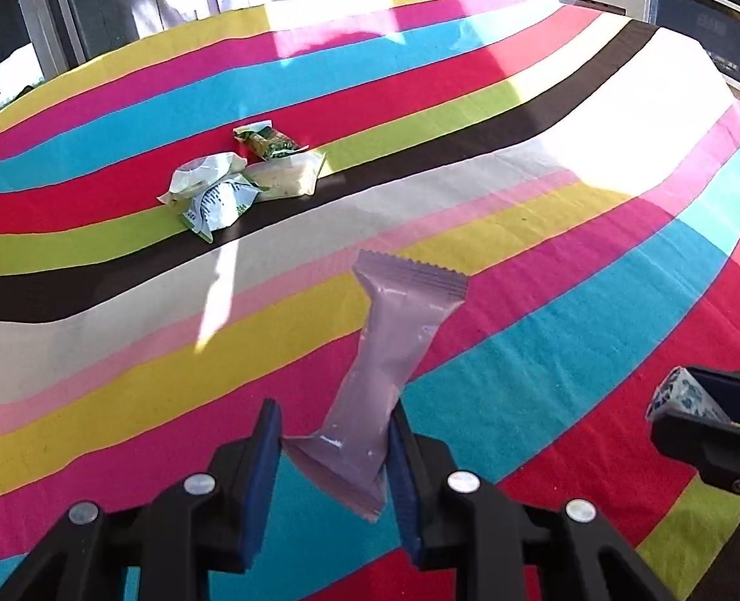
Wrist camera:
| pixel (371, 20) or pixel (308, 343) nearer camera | Pixel (308, 343). |
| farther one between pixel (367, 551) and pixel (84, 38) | Pixel (84, 38). |
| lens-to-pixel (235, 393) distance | 19.0 centimetres. |
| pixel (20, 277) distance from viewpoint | 21.5 centimetres. |
